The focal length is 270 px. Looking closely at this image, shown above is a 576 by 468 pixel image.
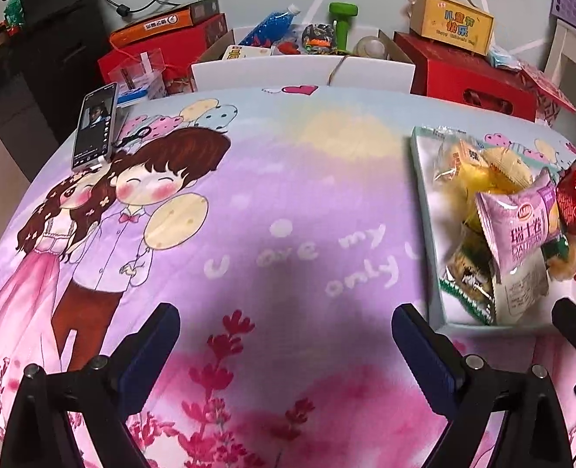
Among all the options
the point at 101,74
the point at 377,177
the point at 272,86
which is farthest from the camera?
the point at 101,74

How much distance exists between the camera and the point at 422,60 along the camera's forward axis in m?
0.407

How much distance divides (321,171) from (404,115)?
7.30 inches

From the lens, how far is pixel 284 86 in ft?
1.274

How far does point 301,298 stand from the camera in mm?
194

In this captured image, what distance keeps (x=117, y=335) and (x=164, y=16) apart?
62.9 centimetres

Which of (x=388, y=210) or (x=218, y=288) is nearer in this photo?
(x=218, y=288)

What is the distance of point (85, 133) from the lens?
1.023ft

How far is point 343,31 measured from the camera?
0.534m

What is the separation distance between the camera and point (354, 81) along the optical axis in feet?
1.343

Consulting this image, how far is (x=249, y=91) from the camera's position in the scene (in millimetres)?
377

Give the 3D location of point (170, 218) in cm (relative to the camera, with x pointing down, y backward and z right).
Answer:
(-1.4, -24.0, -11.2)

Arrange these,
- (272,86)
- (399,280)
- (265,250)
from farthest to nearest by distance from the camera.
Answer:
(272,86), (265,250), (399,280)

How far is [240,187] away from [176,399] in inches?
7.77

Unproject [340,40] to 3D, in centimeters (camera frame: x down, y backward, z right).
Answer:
(-49.9, -55.2, 13.8)

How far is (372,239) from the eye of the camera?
220 millimetres

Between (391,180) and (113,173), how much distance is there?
1.072 ft

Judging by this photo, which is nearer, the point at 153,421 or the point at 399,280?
the point at 153,421

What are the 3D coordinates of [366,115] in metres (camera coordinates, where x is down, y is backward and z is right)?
(-0.163, -0.332, 0.108)

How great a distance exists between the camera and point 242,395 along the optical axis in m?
0.154

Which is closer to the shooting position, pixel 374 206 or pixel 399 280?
pixel 399 280

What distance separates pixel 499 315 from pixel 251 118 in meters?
0.353

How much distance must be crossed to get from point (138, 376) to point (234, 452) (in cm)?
11.7
